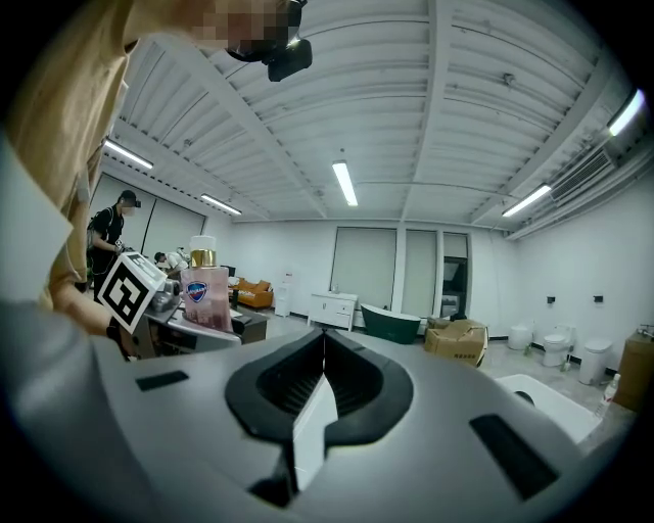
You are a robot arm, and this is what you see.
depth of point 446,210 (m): 2.8
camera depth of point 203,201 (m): 3.9
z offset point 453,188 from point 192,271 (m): 1.9
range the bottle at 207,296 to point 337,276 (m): 3.7
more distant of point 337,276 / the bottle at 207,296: point 337,276
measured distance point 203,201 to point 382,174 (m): 5.0
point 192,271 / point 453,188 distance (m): 3.3
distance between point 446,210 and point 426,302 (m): 2.1
